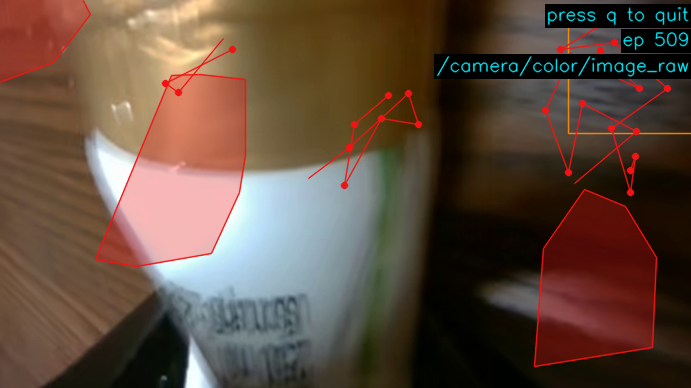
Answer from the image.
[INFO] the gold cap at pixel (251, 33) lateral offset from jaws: left by 0.5 centimeters
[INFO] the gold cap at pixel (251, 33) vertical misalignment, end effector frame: up by 5.5 centimeters
